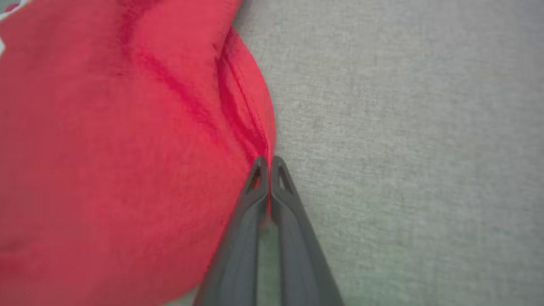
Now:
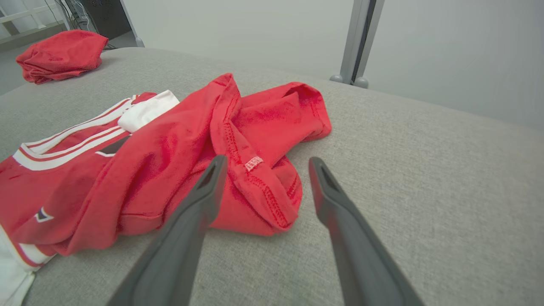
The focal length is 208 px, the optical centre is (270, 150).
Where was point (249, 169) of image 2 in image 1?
moved
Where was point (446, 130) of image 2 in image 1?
out of view
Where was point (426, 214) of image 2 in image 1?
[368, 45]
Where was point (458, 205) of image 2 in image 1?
[406, 29]
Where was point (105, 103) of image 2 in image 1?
out of view
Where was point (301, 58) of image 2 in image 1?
out of view
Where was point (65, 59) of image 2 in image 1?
out of view
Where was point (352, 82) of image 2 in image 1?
out of view
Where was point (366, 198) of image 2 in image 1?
[296, 44]
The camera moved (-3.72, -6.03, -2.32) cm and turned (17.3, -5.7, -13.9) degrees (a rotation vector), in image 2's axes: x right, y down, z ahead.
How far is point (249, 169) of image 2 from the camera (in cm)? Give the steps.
In image 1: it moved, so can't triangulate
Depth by eye ≈ 14.4 cm
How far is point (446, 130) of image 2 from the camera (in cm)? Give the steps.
In image 1: out of view, so can't triangulate
Depth by eye ≈ 24.3 cm
